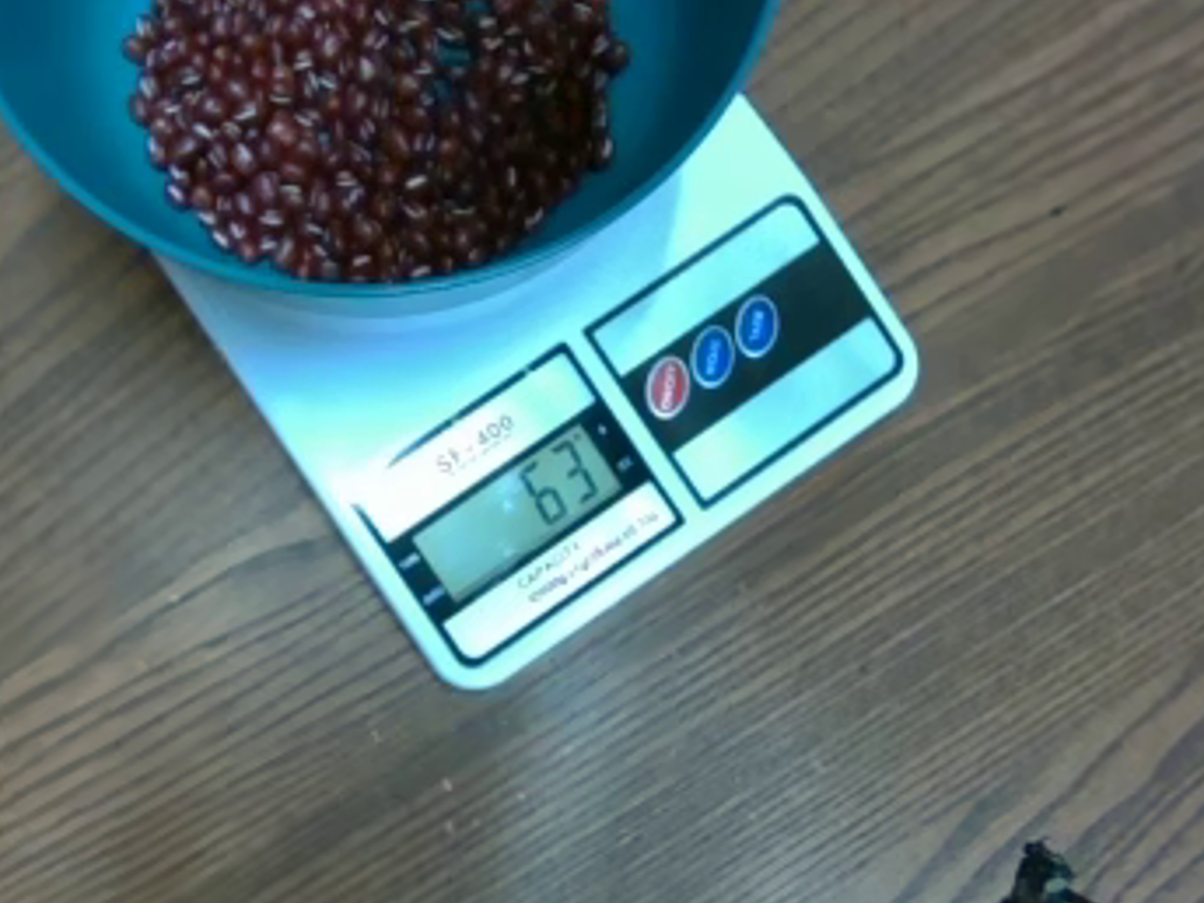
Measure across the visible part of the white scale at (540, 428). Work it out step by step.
True span ≈ 15.0 cm
Edge pixels: (316, 484), (794, 166)
Span in the image = sqrt((794 - 316)^2 + (484 - 166)^2) = 574 px
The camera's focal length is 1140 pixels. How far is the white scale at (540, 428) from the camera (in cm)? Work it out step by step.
Distance = focal length * true span / span in the image = 1140 * 15.0 / 574 = 29.8 cm
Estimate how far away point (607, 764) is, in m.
0.299
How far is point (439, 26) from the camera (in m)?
0.277
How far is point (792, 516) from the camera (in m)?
0.308
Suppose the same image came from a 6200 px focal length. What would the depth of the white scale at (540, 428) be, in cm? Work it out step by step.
Distance = focal length * true span / span in the image = 6200 * 15.0 / 574 = 162.0 cm
